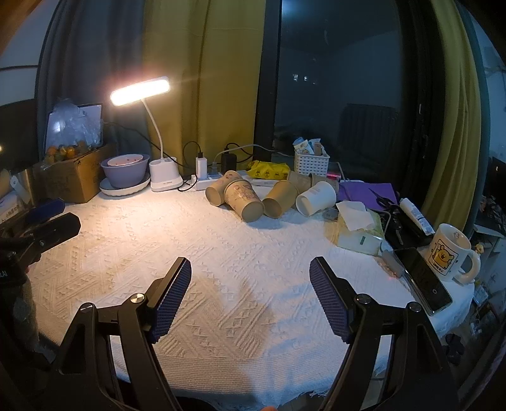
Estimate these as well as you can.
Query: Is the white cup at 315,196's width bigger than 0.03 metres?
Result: yes
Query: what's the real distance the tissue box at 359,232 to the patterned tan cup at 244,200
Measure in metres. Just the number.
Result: 0.234
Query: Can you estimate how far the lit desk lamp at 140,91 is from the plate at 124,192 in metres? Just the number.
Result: 0.271
